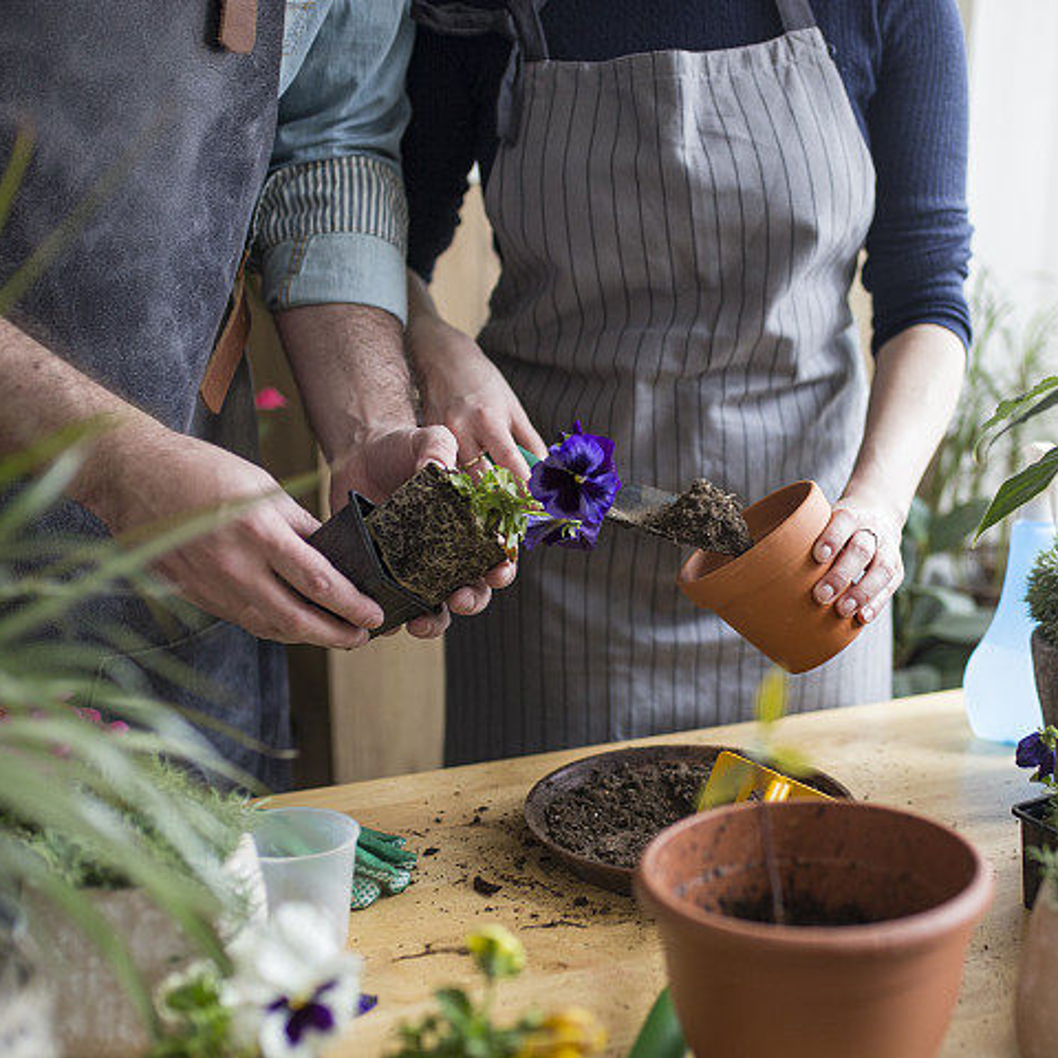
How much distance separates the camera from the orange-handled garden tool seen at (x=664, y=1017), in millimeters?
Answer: Roughly 1091 millimeters.
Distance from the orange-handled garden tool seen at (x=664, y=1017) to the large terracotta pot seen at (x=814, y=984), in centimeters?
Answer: Roughly 15.7 centimeters.
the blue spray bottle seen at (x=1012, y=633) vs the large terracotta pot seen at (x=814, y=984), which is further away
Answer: The blue spray bottle.
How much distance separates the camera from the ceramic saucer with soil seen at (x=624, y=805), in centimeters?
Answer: Roughly 144.2 centimeters.
